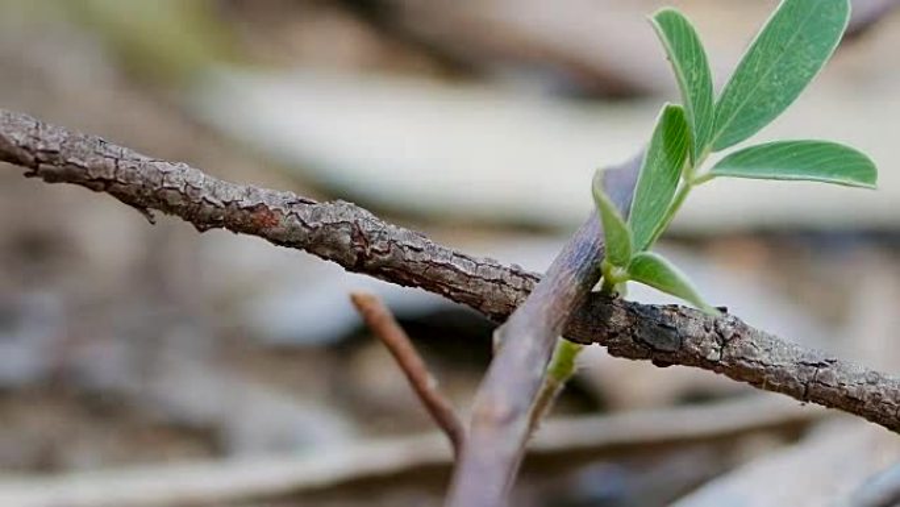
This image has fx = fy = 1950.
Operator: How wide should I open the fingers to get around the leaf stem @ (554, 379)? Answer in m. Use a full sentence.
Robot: The physical width of the leaf stem @ (554, 379) comes out to 0.003 m.
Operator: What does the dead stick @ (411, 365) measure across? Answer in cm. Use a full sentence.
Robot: A grasp on the dead stick @ (411, 365) requires a jaw opening of about 0.3 cm.
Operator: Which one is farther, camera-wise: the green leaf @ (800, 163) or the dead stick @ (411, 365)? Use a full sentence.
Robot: Between the dead stick @ (411, 365) and the green leaf @ (800, 163), the one that lies farther from the camera is the dead stick.
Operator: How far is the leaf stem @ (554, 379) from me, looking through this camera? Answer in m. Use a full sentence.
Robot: The camera sees the leaf stem @ (554, 379) at a depth of 0.270 m.
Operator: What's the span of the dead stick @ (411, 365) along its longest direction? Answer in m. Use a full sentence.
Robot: Based on the photo, the length of the dead stick @ (411, 365) is estimated at 0.027 m.
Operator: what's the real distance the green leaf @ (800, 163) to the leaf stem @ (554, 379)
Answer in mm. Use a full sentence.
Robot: The Euclidean distance from the green leaf @ (800, 163) to the leaf stem @ (554, 379) measures 49 mm.
